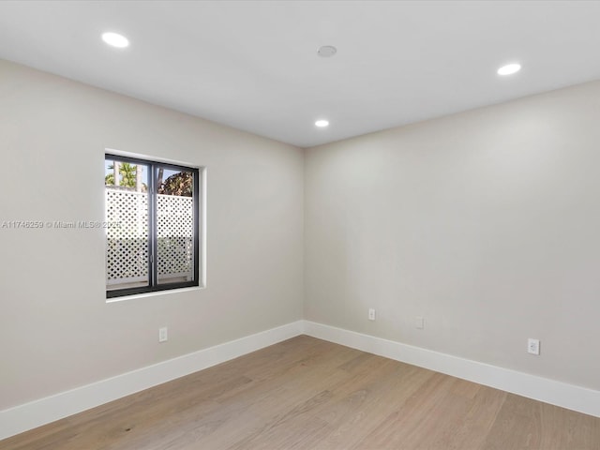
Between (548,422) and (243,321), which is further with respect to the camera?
(243,321)

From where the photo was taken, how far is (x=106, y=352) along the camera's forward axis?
260 centimetres

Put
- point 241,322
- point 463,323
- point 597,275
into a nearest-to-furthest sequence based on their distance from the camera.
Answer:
point 597,275 < point 463,323 < point 241,322

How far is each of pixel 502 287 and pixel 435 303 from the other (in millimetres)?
623

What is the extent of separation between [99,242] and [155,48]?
1.52 metres

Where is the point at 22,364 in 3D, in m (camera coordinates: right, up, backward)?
(-1.89, -0.95, -2.22)

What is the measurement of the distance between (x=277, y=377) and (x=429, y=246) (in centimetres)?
195

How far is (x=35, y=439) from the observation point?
213 cm

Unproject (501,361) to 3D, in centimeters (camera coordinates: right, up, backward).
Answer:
(175, -118, -283)

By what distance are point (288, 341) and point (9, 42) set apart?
365cm

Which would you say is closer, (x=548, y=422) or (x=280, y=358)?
(x=548, y=422)

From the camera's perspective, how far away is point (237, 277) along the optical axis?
3.59 meters

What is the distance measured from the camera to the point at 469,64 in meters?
2.19

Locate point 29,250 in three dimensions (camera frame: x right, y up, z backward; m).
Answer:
(-1.87, -0.18, -2.26)

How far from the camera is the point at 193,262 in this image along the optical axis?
334cm

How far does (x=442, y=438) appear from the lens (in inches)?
85.6

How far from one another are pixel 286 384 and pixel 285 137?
2.67m

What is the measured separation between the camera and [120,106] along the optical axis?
270cm

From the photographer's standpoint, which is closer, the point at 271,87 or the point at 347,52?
the point at 347,52

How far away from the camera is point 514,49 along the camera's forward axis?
201cm

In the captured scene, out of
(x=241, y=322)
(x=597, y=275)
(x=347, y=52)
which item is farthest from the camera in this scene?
(x=241, y=322)

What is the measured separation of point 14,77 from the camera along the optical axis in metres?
2.20

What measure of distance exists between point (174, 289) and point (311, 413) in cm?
167
